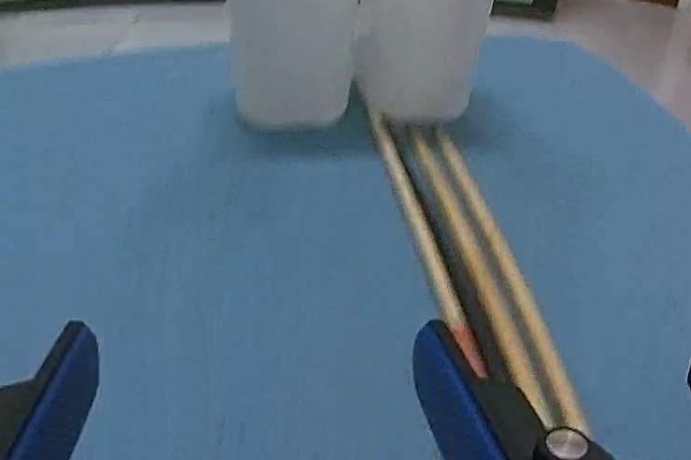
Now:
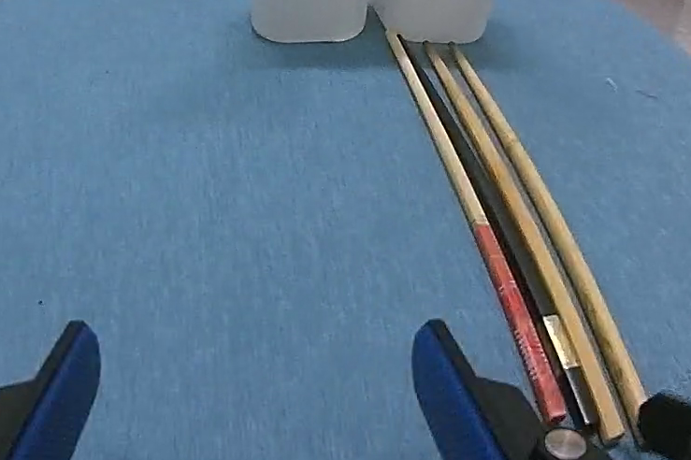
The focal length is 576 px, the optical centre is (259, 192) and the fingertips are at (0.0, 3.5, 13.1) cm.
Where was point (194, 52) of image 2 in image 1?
[179, 134]
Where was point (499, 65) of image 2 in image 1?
[483, 143]
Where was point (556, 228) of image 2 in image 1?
[531, 322]
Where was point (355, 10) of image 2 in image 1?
[337, 95]
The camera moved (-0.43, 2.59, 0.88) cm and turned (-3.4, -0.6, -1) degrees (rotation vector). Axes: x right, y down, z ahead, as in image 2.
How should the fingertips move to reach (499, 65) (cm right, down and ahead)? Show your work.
In image 1: (483, 143)
Lens distortion: too large to triangulate
Depth ~ 28.8 cm
Right of the camera ~ 13.1 cm
Down from the camera ~ -6.9 cm
Offset = (right, down, depth) - fingertips = (13.1, -6.9, 28.8) - (0.0, 3.5, 13.1) = (13.1, -10.4, 15.7) cm
Between the fingers? no
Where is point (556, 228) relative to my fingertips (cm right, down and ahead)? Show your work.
In image 1: (531, 322)
Lens distortion: too large to triangulate
Depth ~ 18.9 cm
Right of the camera ~ 10.8 cm
Down from the camera ~ 1.3 cm
Offset = (right, down, depth) - fingertips = (10.8, 1.3, 18.9) - (0.0, 3.5, 13.1) = (10.8, -2.2, 5.8) cm
Between the fingers? no
